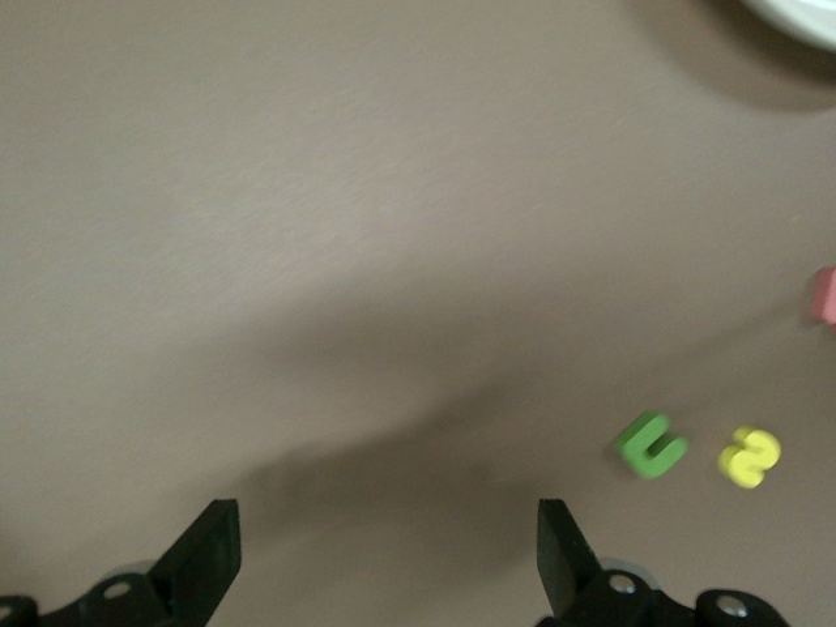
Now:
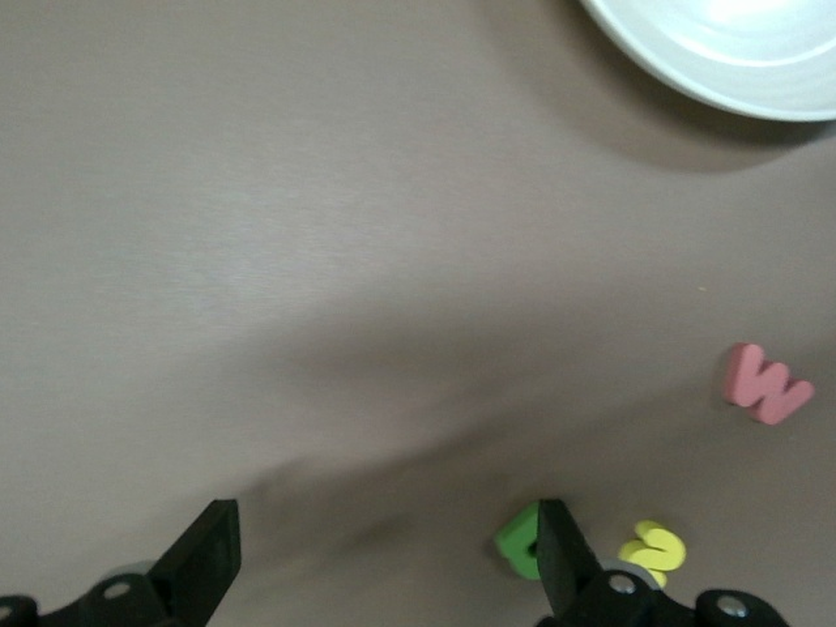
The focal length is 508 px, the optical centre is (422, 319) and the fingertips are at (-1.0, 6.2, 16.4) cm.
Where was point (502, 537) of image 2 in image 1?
[622, 441]
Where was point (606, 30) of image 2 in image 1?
out of view
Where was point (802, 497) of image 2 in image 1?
out of view
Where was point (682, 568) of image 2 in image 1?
[777, 467]
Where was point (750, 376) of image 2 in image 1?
out of view
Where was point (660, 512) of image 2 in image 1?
[758, 418]
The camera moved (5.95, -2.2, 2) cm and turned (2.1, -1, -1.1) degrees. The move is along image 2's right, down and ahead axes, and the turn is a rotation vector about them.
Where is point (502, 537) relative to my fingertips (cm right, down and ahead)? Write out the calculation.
Same point in image 1: (622, 441)
Lens distortion: small
Corrected for the turn = (622, 441) rotated by (-2.1, 1, 1.1) degrees = (632, 466)
Disparity in x = 632 - 502 = 130 px
Pixels from centre = 632 - 422 = 210 px
Depth = (focal length * move right - pixels from centre * move ahead) / disparity = (508 * 5.95 - 210 * 2) / 130 = (3022.6 - 420) / 130 = 2602.6 / 130 = 20.0 cm
Right of the camera = (x - centre x) * depth / focal length = (502 - 422) * 20.0 / 508 = 3.1 cm
Down from the camera = (y - centre y) * depth / focal length = (537 - 319) * 20.0 / 508 = 8.6 cm
From the fingertips = (right, down, depth) - fingertips = (3.1, 8.6, 20.0) - (-1.0, 6.2, 16.4) = (4.1, 2.4, 3.6) cm
If I closed now, would that point be between the fingertips? no
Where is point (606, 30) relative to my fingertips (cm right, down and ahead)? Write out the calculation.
Same point in image 1: out of view, so can't triangulate
Depth ≈ 17.8 cm
Right of the camera ≈ 6.6 cm
Down from the camera ≈ -10.2 cm
From the fingertips = (right, down, depth) - fingertips = (6.6, -10.2, 17.8) - (-1.0, 6.2, 16.4) = (7.6, -16.4, 1.4) cm
If I closed now, would that point be between the fingertips? no
